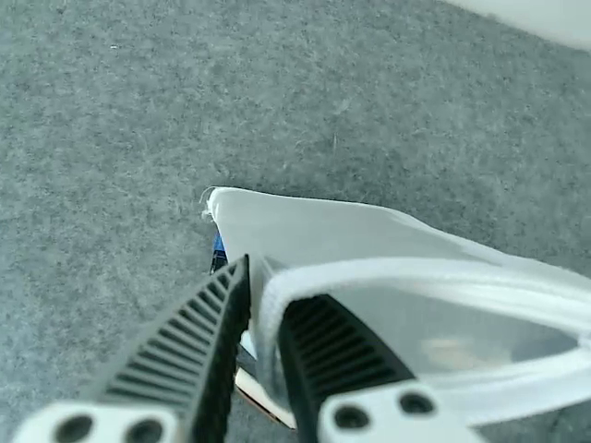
**How much distance separates the camera from the spot at (94, 257) (cm)? Round it. Say it as you would aloud.**
twenty-eight centimetres

**How much distance separates the camera from the spot at (178, 139) (cm)? Round it. Say it as you would aloud.**
thirty-one centimetres

**How much distance separates the camera from the spot at (60, 353) (cm)? Round it. Say it as you would aloud.**
twenty-six centimetres

